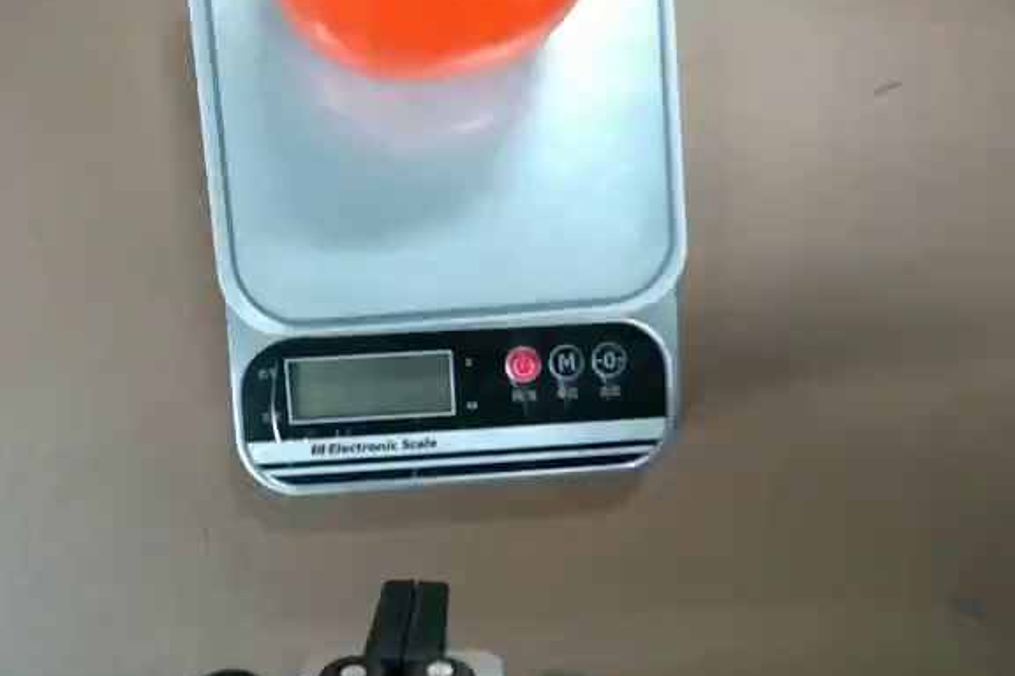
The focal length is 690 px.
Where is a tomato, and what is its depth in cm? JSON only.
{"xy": [425, 9], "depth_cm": 15.5}
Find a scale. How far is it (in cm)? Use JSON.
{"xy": [443, 212], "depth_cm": 20.8}
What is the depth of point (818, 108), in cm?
25.0
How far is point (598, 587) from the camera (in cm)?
25.7
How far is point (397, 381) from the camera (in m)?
0.227
